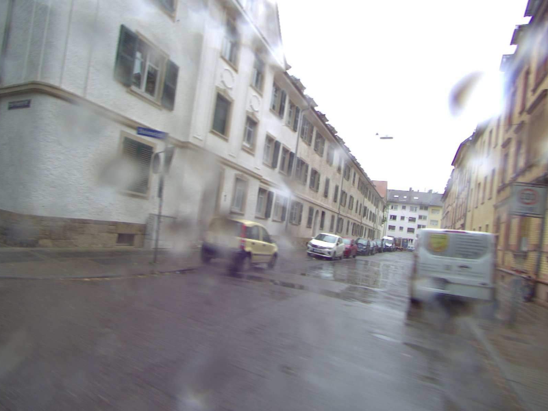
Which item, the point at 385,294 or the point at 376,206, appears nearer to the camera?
the point at 385,294

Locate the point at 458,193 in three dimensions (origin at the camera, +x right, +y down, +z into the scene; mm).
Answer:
(22701, -1425, 42777)

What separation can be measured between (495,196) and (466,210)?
1139 centimetres

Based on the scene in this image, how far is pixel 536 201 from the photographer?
23.9ft

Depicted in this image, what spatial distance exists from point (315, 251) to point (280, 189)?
4.38 metres

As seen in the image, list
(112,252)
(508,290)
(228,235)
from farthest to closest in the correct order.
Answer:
1. (508,290)
2. (228,235)
3. (112,252)

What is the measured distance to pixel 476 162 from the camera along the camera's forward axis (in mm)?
30642

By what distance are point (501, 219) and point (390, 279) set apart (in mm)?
10854

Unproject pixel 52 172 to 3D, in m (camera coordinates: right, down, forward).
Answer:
(-5.50, -0.79, 8.19)

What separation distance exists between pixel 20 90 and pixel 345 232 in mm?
36393

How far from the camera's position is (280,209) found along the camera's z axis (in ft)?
73.2

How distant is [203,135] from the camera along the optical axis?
43.2 ft

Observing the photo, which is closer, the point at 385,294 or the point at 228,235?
the point at 385,294

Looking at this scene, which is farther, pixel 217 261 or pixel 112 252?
pixel 217 261

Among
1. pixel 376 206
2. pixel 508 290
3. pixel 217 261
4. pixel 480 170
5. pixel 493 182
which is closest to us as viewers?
pixel 217 261

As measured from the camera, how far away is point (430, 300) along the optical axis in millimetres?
8609

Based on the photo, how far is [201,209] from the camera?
13.5 m

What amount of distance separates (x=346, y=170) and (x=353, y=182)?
4.73m

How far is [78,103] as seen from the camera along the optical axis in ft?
28.3

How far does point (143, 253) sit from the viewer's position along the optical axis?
9.47 meters

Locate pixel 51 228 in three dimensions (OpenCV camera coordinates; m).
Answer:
(-5.53, 0.55, 8.16)

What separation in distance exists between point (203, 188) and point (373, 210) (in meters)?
54.2

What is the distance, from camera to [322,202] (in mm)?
30975
